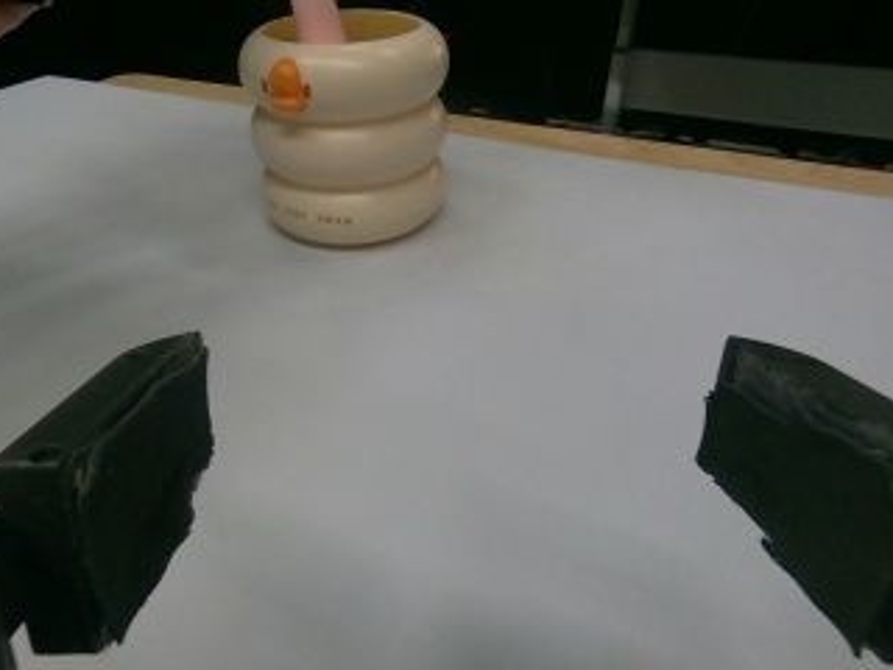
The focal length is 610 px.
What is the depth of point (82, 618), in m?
0.067
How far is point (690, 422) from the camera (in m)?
0.214
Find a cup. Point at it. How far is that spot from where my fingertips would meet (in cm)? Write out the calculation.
Where the fingertips would meet: at (443, 369), depth ≈ 11.2 cm
Cup: at (347, 143), depth ≈ 28.1 cm
Forward = object depth − fingertip depth = 28.1 − 11.2 = 16.9 cm
Right of the fingertips ≈ -3.1 cm
Down from the fingertips ≈ -9.5 cm
Straight-line distance = √(forward² + right² + down²) = √(16.9² + (-3.1)² + (-9.5)²) = 19.6 cm
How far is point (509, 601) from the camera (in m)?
0.166
